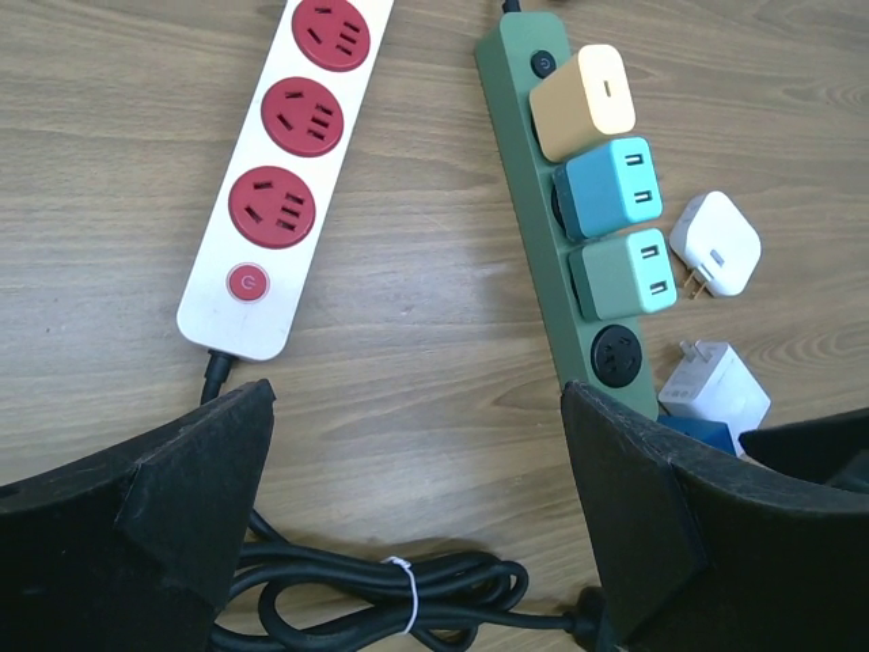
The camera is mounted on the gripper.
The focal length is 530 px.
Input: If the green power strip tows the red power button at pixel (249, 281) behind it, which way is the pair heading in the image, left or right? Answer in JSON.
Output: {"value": "right"}
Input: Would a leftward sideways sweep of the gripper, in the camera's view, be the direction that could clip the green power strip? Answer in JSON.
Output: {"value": "no"}
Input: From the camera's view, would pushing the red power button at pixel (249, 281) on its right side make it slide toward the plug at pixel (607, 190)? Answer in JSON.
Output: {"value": "no"}
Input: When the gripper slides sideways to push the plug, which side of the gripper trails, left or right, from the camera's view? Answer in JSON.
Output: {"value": "left"}
